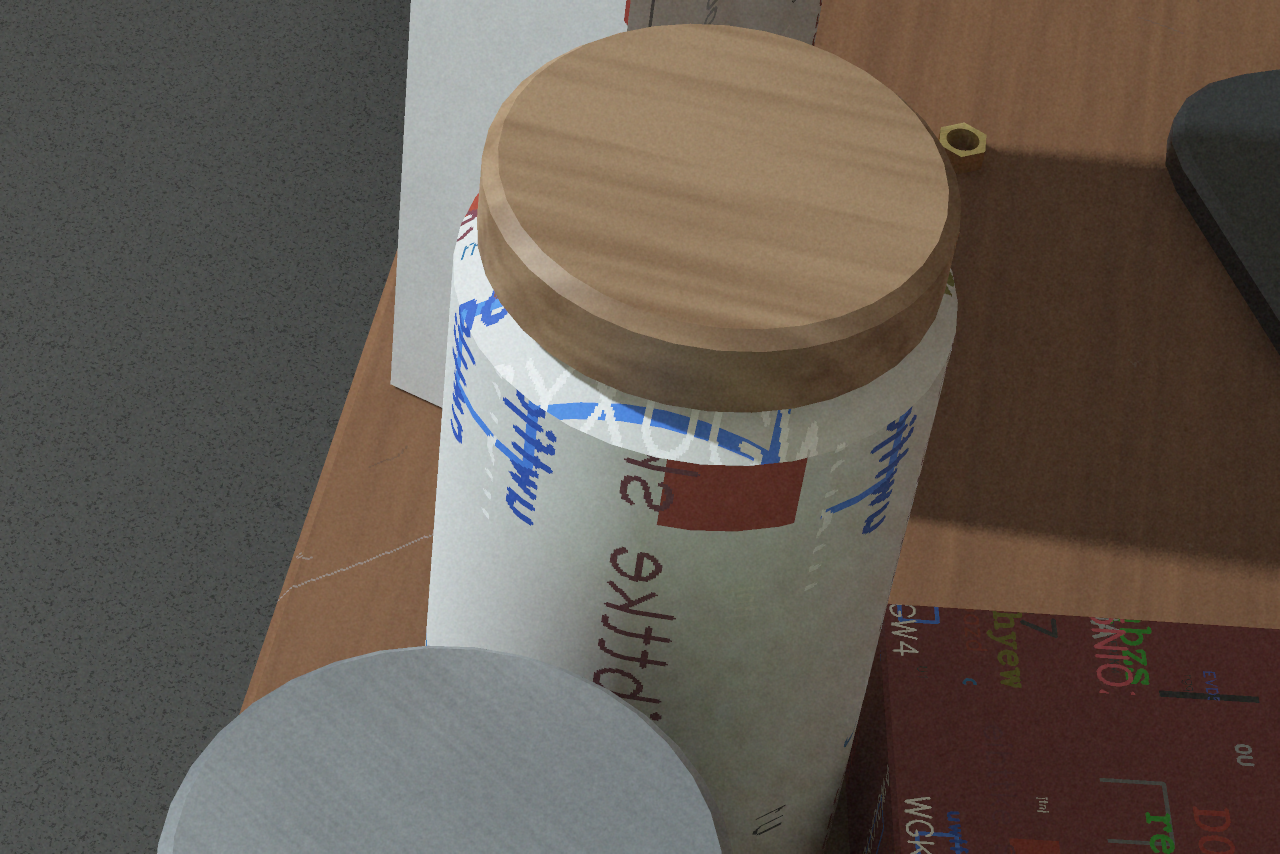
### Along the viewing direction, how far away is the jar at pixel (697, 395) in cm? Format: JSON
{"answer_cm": 36.7}

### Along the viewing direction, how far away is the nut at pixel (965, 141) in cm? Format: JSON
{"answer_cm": 60.7}

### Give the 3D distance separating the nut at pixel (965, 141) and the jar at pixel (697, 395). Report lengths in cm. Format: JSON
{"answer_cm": 25.4}

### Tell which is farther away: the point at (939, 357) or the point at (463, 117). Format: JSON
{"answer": "point at (463, 117)"}

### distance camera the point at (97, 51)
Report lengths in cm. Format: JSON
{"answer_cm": 154.3}

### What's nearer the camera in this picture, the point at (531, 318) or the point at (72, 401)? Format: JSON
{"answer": "point at (531, 318)"}

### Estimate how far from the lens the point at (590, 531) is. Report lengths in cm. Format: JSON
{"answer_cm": 38.6}

